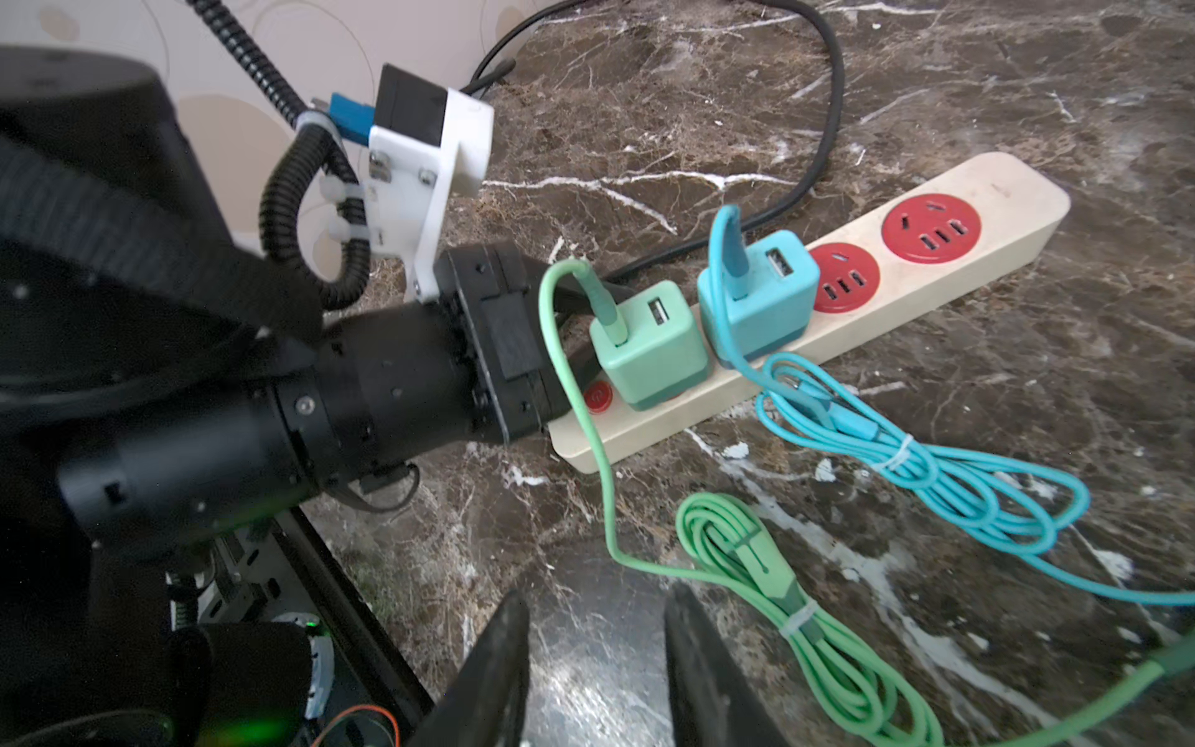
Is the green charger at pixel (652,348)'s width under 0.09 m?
yes
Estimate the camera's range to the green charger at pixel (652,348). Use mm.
about 167 mm
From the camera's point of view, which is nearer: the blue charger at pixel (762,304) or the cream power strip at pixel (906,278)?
the blue charger
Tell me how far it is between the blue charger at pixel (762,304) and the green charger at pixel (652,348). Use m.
about 0.044 m
